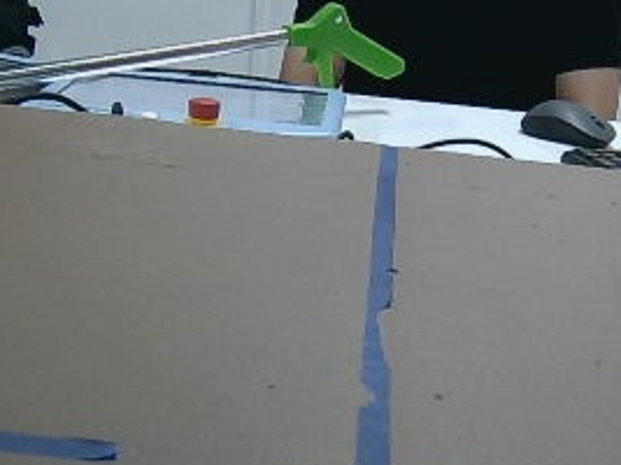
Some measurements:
Q: Camera distance of point <161, 84>?
A: 114.9 cm, roughly.
Q: Need the closer of point <245, 201> and point <584, 421> to the camera.
A: Point <584, 421> sits closer.
Q: what depth is point <324, 26> at
A: Point <324, 26> sits about 118.6 cm away.
Q: For this image, is point <236, 259> less than 91 cm away from the camera?
A: yes
Q: Let me know the depth of point <187, 80>.
A: Somewhere near 118.8 cm.
Q: Estimate depth: point <594, 349>.
A: Around 40.3 cm.
Q: Taking depth into account, what's the distance between point <594, 349> and point <187, 80>?
A: About 84.7 cm, straight-line.
